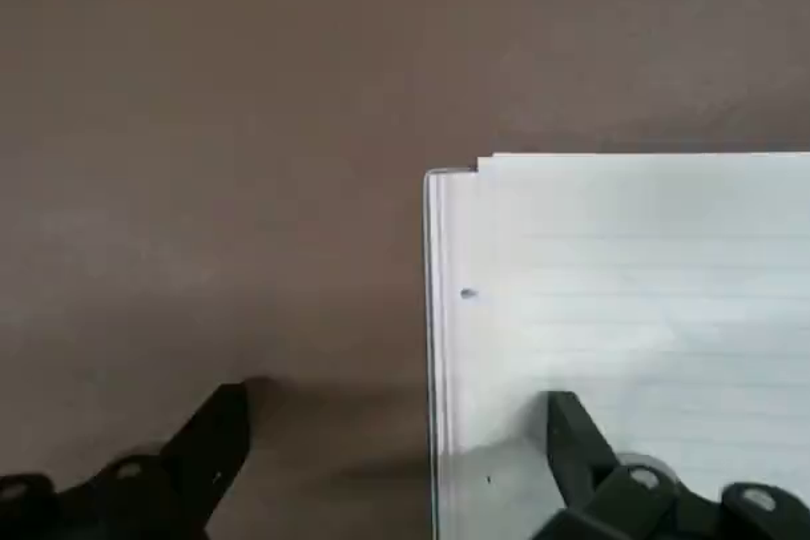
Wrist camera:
Q1. Hey, is the notebook within 0.2 metres of your fingertips right now? Yes or no?
A1. Yes.

